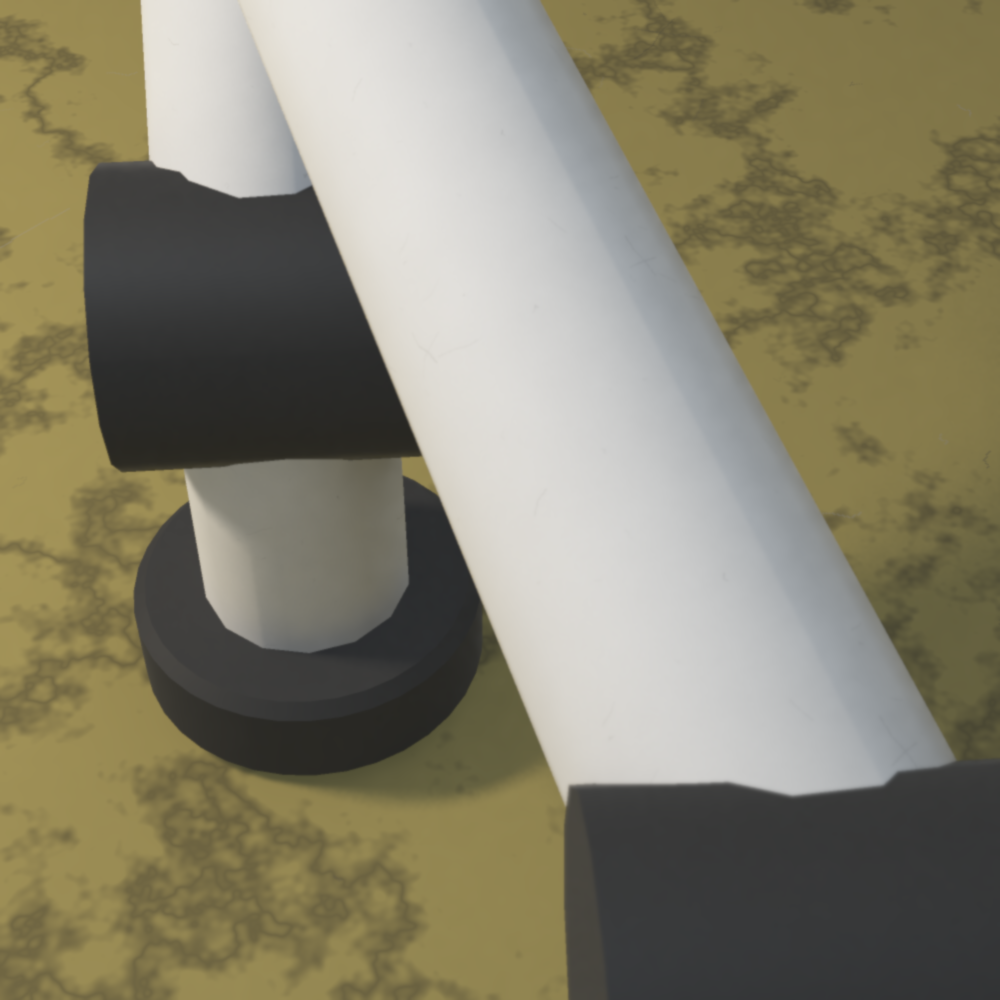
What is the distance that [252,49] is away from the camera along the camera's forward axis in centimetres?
47.9

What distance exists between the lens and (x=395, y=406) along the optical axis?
0.48m

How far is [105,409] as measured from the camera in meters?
0.48

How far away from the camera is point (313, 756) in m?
0.56

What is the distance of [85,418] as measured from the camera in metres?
0.68

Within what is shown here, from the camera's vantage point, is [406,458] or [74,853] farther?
[406,458]

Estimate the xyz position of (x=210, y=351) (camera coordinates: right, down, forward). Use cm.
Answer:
(-7.1, -3.7, 47.0)

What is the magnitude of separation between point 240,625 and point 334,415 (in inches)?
4.23

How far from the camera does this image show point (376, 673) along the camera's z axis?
1.836ft

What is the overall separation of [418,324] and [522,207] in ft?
0.10

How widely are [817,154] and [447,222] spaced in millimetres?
461

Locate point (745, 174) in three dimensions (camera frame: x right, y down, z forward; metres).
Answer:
(0.101, -0.134, 0.783)

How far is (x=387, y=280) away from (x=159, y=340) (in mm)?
116

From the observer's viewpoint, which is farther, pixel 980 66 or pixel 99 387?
pixel 980 66

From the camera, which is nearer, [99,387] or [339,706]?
[99,387]

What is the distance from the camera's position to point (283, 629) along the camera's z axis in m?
0.56

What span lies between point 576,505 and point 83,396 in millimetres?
405

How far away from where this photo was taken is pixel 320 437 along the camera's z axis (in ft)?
1.61

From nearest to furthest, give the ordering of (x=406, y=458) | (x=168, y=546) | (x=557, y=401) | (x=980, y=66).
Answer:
1. (x=557, y=401)
2. (x=168, y=546)
3. (x=406, y=458)
4. (x=980, y=66)

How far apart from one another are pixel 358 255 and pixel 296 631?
19.7 centimetres

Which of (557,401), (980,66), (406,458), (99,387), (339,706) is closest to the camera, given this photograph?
(557,401)

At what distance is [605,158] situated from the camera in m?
0.38

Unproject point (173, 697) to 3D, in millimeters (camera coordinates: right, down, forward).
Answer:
(-98, 59, 571)
